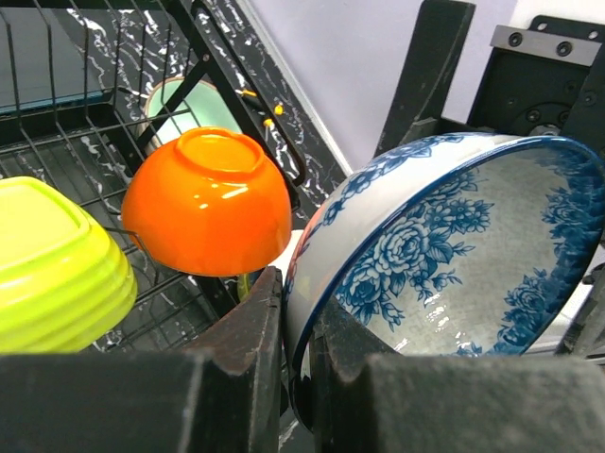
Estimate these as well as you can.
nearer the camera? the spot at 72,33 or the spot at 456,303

the spot at 456,303

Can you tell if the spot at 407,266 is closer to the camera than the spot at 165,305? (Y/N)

Y

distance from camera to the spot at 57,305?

17.6 cm

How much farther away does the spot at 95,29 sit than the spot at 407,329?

40.3 cm

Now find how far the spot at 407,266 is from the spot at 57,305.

14.9 cm

